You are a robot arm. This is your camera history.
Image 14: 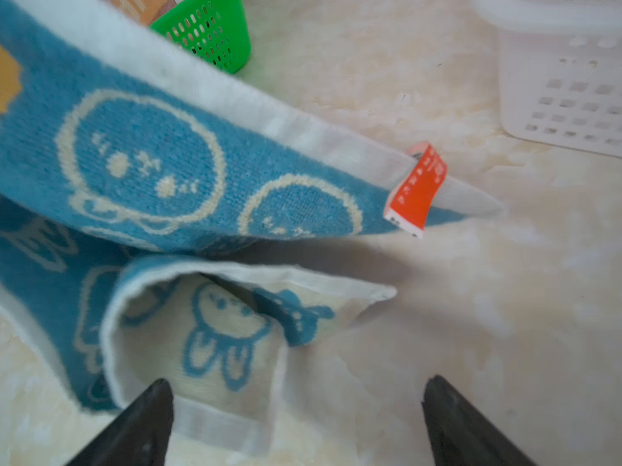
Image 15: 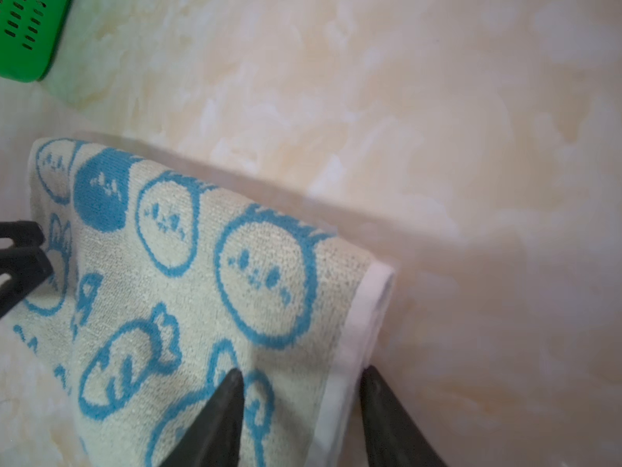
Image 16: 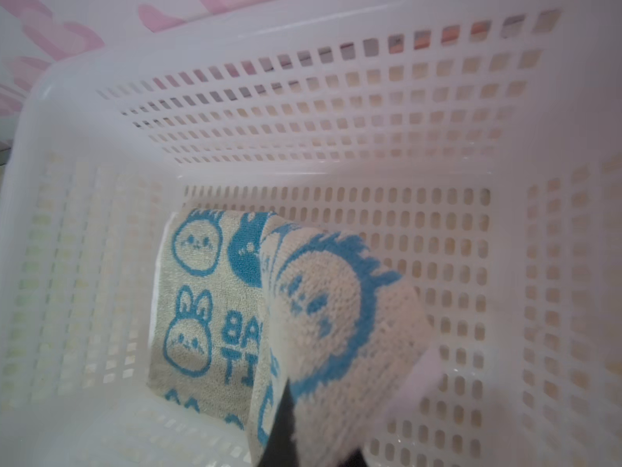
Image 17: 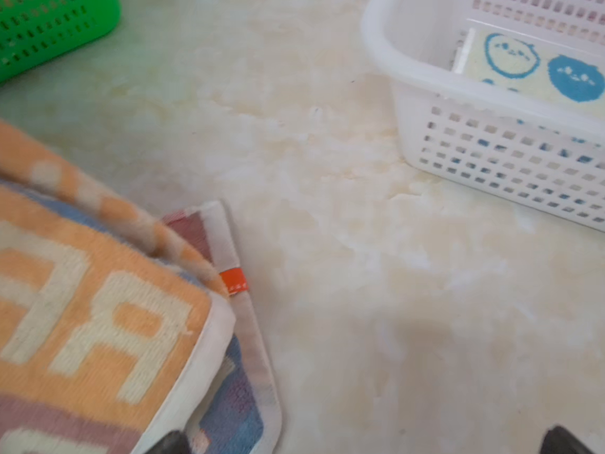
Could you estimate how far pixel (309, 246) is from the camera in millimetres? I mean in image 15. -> 88
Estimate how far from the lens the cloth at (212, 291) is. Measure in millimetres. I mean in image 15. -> 108
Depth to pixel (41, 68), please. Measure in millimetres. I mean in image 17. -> 354
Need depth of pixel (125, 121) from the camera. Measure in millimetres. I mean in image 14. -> 81
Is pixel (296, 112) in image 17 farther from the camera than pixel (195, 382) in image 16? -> yes
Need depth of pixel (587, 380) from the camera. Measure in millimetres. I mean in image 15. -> 74
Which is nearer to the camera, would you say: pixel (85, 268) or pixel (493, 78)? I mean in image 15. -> pixel (493, 78)
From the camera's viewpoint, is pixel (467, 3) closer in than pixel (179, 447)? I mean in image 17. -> no
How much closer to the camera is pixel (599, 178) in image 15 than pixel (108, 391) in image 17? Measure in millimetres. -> 72
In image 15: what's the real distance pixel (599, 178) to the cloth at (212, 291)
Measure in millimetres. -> 131
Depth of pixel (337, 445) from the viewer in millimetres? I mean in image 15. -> 89
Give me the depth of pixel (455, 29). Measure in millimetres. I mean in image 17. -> 335
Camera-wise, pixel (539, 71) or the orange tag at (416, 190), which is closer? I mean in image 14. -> orange tag at (416, 190)
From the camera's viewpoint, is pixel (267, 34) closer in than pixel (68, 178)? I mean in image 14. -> no
